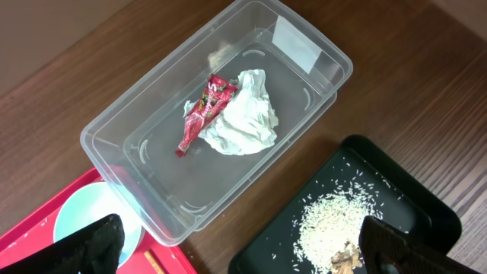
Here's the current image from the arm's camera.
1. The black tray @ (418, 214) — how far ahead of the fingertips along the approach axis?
~21.1 cm.
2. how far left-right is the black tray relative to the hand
26.1 cm to the right.
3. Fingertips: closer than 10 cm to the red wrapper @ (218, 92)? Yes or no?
No.
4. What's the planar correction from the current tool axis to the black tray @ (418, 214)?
26.1 cm to the right; 18.3 cm down.
